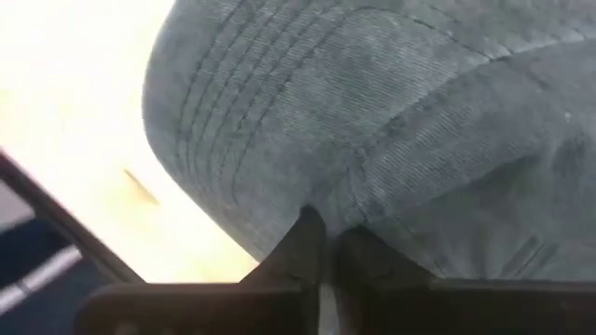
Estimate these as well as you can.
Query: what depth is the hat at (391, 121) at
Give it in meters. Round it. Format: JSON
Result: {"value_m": 0.09}
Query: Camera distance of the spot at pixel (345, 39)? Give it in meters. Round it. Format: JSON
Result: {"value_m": 0.09}
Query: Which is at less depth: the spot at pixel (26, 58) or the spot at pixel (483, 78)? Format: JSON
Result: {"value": "spot at pixel (483, 78)"}
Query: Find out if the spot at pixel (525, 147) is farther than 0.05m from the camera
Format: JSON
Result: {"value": true}
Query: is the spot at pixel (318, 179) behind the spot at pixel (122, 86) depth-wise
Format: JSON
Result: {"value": false}
